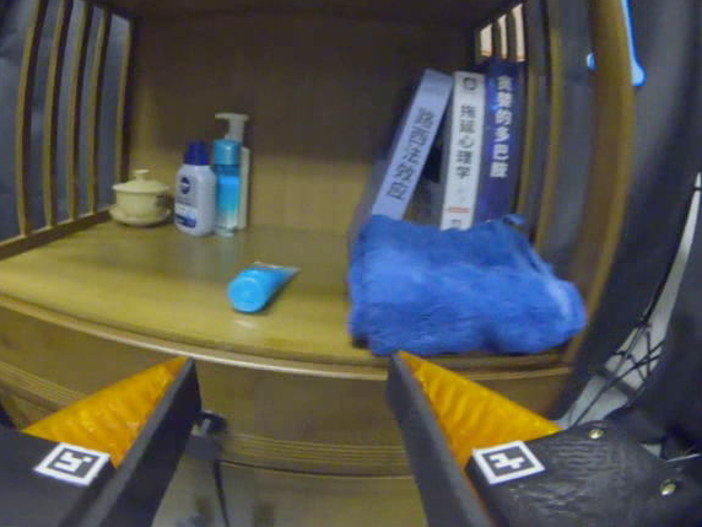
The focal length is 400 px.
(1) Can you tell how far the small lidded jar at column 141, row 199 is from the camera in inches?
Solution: About 19.1 inches from the camera.
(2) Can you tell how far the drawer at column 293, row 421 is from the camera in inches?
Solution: About 10.6 inches from the camera.
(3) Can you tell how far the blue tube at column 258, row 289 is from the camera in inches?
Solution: About 12.2 inches from the camera.
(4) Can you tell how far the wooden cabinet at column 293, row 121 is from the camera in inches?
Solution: About 21.5 inches from the camera.
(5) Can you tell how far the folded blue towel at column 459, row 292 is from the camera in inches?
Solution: About 10.0 inches from the camera.
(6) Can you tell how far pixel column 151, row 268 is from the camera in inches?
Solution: About 14.8 inches from the camera.
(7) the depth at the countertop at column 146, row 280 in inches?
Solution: About 13.4 inches.
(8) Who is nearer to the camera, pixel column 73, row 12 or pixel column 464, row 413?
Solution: Pixel column 464, row 413, it seems.
